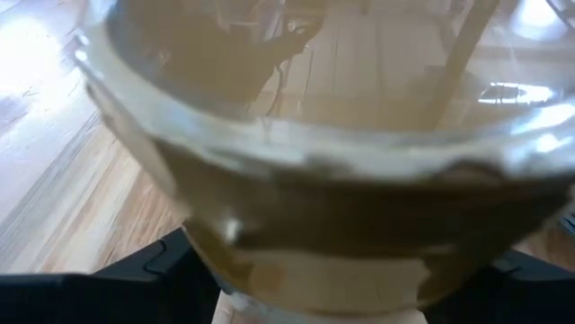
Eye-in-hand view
(1) Compare the depth of the surface at (x=84, y=198) and the surface at (x=43, y=142); which is closer to the camera?
(A) the surface at (x=43, y=142)
(B) the surface at (x=84, y=198)
Solution: B
(2) Compare the depth of the surface at (x=114, y=258) and the surface at (x=113, y=172); which is closer to the camera?
(A) the surface at (x=114, y=258)
(B) the surface at (x=113, y=172)
Solution: A
(3) Checking: how far is the surface at (x=100, y=220) from my camera right now?
(A) 141 mm
(B) 76 mm
(C) 41 mm
Solution: A
(4) What distance is the surface at (x=53, y=237) from the camera at?
(A) 136 mm
(B) 21 mm
(C) 73 mm
(D) 40 mm
Solution: A
(5) How far is it from the surface at (x=113, y=172) over to the surface at (x=33, y=210)?
(A) 20 mm
(B) 40 mm
Solution: B
